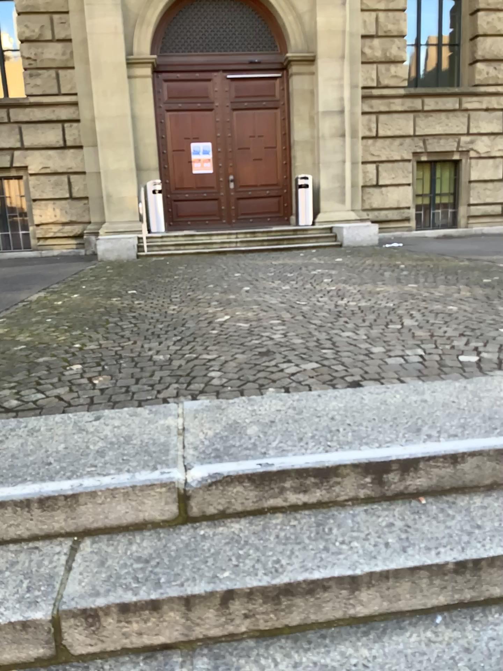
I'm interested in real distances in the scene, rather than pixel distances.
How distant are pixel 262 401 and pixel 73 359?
4.53ft

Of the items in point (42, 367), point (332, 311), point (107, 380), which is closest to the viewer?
point (107, 380)

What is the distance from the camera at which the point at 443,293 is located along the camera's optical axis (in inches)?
177

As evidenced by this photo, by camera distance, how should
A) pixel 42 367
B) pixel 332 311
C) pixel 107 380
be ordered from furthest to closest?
pixel 332 311 > pixel 42 367 > pixel 107 380

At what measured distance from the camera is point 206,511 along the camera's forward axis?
5.63ft

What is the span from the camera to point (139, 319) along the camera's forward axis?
4.21 meters

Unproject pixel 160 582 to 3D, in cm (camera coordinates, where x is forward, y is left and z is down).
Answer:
(144, 24, 67)

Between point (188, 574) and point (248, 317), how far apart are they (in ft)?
8.97

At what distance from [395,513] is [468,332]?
1.90 meters

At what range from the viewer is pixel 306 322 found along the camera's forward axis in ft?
12.6

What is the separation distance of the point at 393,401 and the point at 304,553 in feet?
3.03

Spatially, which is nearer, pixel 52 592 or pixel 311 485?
pixel 52 592

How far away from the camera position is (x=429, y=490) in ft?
5.85

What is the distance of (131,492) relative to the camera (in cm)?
169

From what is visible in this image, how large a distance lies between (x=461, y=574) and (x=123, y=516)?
0.99 meters

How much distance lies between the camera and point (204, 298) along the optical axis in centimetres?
487

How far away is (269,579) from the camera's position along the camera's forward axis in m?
1.43

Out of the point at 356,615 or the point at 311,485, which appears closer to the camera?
the point at 356,615

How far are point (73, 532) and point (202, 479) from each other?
1.35 feet

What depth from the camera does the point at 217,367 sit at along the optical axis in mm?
2887

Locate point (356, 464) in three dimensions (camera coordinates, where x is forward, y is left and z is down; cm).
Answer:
(177, -34, 44)

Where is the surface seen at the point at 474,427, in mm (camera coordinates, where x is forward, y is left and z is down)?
(1961, -801, 354)

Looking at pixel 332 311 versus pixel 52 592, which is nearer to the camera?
pixel 52 592
